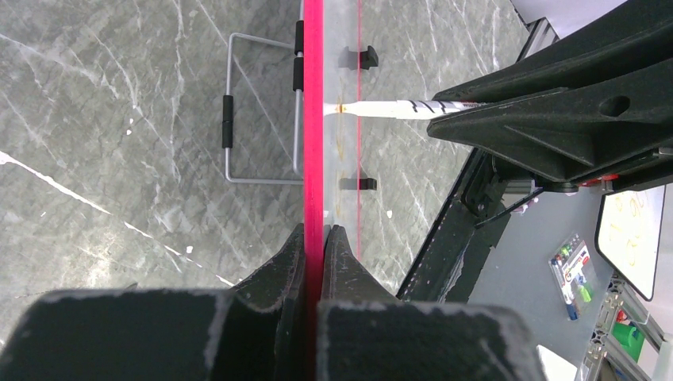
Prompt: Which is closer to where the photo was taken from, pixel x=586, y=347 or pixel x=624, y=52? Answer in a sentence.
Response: Between pixel x=586, y=347 and pixel x=624, y=52, the one more in the foreground is pixel x=624, y=52.

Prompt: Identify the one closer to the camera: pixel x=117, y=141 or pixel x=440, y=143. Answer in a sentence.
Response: Of pixel x=117, y=141 and pixel x=440, y=143, the lower depth value goes to pixel x=117, y=141.

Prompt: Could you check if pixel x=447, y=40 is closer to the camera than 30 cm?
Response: nope

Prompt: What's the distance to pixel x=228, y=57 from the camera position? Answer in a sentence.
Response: From the lens, pixel x=228, y=57 is about 34.8 cm away.

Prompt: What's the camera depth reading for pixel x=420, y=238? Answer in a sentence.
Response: The camera sees pixel x=420, y=238 at a depth of 47.6 cm.

